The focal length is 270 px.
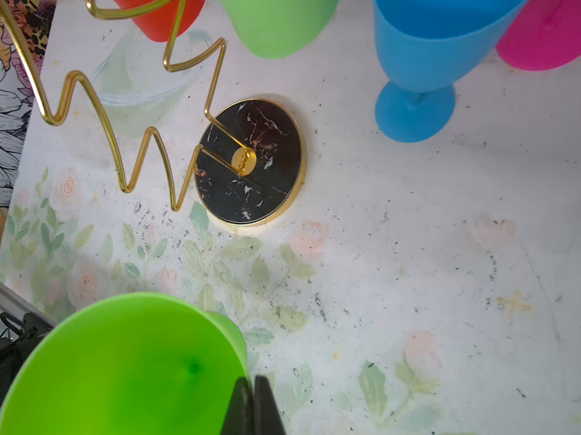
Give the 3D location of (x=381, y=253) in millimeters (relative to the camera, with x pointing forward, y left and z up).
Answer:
(315, -97, -39)

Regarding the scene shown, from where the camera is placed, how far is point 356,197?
1.081ft

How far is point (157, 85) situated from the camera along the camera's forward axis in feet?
1.419

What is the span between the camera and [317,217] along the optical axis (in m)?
0.338

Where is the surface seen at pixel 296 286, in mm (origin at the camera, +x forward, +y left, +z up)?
(334, -6, -81)

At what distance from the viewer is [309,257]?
1.098 feet

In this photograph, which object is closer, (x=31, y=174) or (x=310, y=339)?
(x=310, y=339)

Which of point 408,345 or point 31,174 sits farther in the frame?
point 31,174

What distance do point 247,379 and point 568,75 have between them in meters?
0.376

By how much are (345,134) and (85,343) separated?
31.8cm

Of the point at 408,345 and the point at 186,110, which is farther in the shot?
the point at 186,110

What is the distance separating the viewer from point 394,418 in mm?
291

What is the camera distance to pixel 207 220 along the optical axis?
1.238 ft

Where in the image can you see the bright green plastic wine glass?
(123,379)

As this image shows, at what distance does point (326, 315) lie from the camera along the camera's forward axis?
321 mm

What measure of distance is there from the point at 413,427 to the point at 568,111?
315 mm

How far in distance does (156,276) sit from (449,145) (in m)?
0.405

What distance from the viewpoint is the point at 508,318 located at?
0.922 feet
